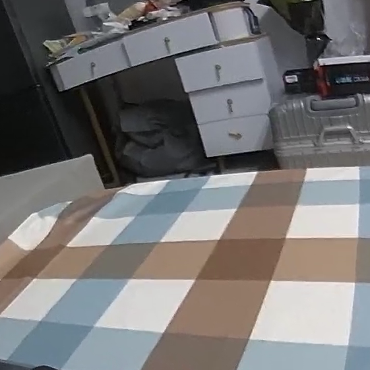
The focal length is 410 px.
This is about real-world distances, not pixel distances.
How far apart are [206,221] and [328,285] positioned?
0.17 metres

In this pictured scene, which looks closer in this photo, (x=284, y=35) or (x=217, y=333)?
(x=217, y=333)

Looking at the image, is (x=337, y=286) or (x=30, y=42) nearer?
(x=337, y=286)

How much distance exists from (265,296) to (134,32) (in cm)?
157.1

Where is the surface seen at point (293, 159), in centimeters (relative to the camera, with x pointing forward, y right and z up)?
(139.1, 37.5, 10.0)

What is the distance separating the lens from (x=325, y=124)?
1311 millimetres

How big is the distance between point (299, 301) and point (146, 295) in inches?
4.92

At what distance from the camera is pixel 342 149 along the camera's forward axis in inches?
51.17

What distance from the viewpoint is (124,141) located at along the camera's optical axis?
80.98 inches

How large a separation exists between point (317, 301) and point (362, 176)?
22.0cm

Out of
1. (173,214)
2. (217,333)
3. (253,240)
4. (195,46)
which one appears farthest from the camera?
(195,46)

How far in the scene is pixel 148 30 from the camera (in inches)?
63.63

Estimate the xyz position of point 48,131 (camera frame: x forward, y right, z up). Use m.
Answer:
(1.977, -0.673, 0.295)

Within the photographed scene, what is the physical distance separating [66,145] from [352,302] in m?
1.91

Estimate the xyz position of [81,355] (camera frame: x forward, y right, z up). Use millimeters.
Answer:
(268, -75, -121)

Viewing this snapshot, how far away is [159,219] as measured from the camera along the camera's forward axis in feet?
1.50

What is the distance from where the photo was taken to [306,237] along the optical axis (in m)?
0.34

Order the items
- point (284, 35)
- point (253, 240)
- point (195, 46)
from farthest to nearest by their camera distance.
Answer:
point (284, 35) > point (195, 46) > point (253, 240)

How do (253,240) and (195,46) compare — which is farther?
(195,46)

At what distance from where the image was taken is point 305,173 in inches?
18.55

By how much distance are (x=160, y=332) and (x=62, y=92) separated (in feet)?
6.26

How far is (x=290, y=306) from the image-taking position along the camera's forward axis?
26.0cm

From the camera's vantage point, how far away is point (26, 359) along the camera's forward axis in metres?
0.28
